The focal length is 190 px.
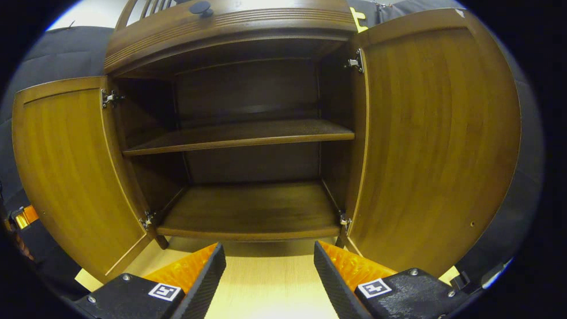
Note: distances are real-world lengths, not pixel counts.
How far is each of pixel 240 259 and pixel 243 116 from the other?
1.697 feet

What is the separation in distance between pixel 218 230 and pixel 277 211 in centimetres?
18.2

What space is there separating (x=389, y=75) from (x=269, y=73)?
0.439 m

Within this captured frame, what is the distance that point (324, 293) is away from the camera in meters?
0.319

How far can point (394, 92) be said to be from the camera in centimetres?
21.1

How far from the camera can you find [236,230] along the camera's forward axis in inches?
17.31

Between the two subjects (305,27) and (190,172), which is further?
(190,172)

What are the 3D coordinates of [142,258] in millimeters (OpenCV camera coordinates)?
(-440, 359, 370)

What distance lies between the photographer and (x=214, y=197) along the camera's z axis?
0.600 m

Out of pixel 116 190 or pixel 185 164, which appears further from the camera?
pixel 185 164

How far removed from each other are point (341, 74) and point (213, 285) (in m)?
0.458

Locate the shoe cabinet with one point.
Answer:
(237,21)

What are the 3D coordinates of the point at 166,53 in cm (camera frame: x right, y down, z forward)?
(-22.5, -24.4, 25.1)

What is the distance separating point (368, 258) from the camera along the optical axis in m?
0.290

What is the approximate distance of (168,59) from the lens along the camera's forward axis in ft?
0.907

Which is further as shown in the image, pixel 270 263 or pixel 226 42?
pixel 270 263

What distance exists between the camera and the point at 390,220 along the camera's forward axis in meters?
0.245

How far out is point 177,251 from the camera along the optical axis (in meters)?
0.438
